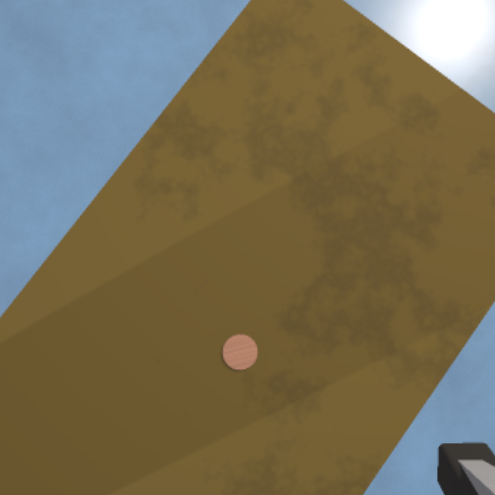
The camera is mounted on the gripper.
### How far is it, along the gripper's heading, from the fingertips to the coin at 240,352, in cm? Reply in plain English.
Ignoring sideways offset, the coin at 240,352 is ahead of the fingertips along the gripper's pointing direction by 27.9 centimeters.

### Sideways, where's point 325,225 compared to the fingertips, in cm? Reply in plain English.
The left/right displacement of point 325,225 relative to the tool tip is 4.8 centimeters right.

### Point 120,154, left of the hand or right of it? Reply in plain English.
To line up with point 120,154, the gripper must shift left.

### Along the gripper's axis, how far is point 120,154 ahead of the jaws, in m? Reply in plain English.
Counting only the direction the gripper points, point 120,154 is ahead of the jaw tips by 0.304 meters.

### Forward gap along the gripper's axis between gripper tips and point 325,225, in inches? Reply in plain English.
Along the tool axis, point 325,225 sits beyond the tool tip by 11.8 inches.

